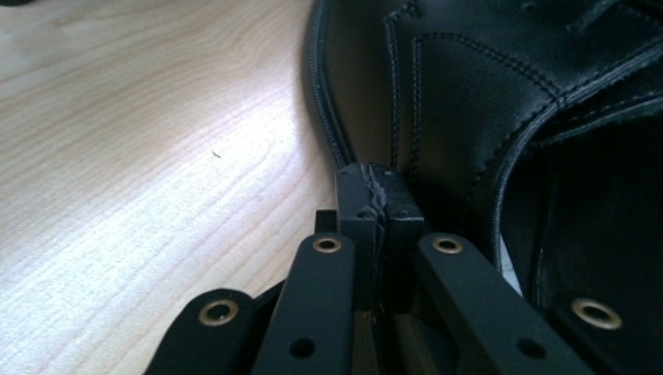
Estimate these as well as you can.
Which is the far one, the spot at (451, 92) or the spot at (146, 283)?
The spot at (146, 283)

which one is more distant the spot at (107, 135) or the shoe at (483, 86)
The spot at (107, 135)

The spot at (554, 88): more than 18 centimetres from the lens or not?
No

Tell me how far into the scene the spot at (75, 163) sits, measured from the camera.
12.6 centimetres

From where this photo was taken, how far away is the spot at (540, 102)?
7.8 centimetres

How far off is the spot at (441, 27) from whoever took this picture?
9.8 centimetres

